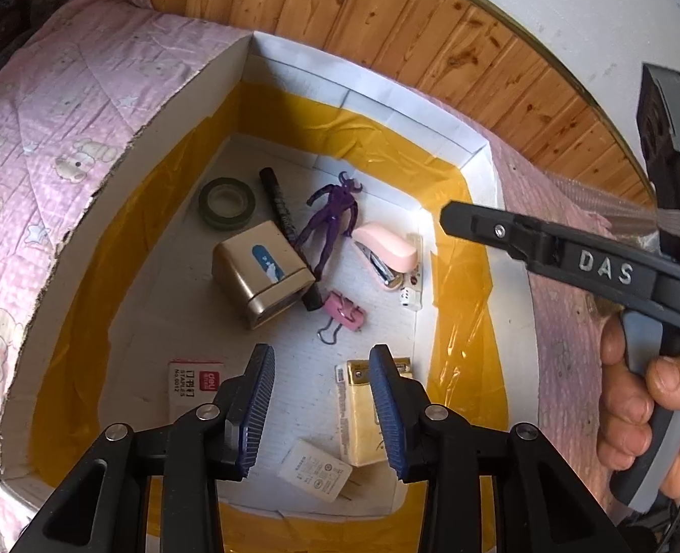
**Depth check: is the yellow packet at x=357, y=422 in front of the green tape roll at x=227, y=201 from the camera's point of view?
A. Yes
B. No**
A

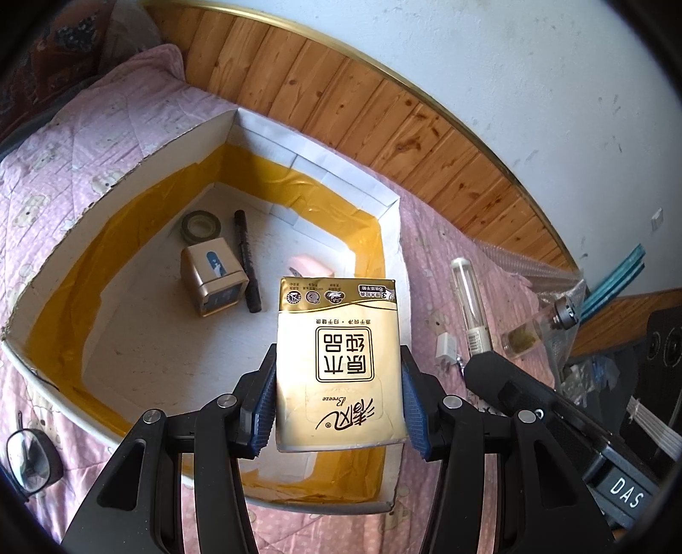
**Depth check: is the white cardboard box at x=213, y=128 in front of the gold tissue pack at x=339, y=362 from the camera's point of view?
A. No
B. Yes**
A

